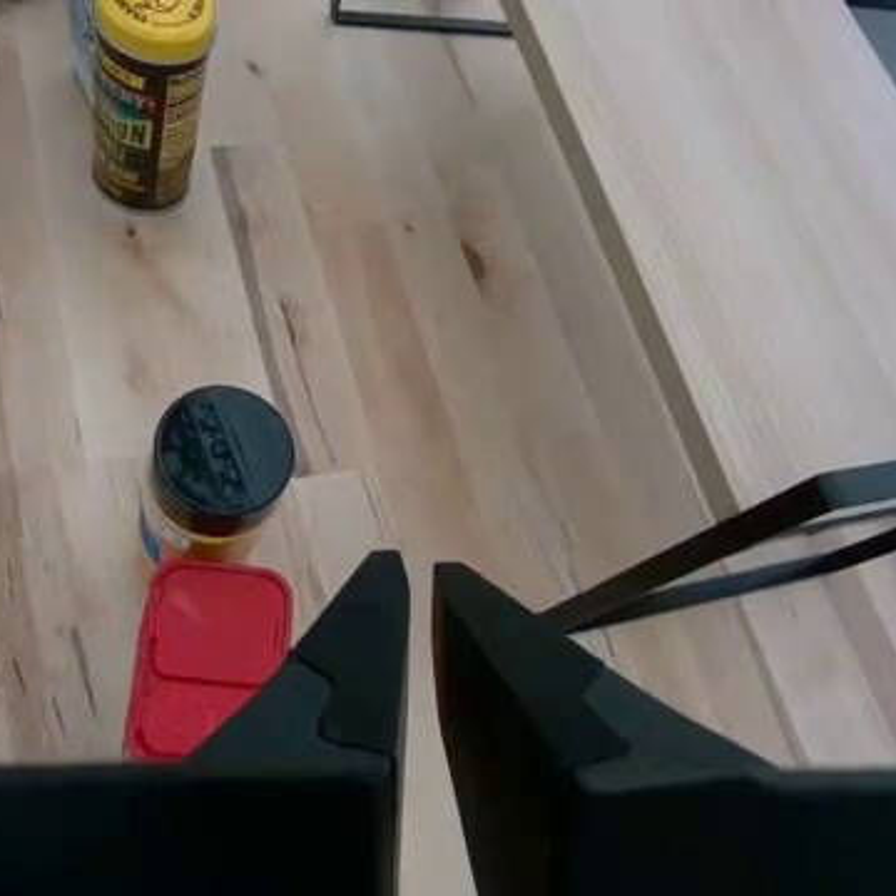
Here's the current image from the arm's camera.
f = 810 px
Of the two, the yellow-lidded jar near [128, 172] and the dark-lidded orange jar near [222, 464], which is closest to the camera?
the dark-lidded orange jar
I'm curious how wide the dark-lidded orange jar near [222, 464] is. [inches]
1.8 inches
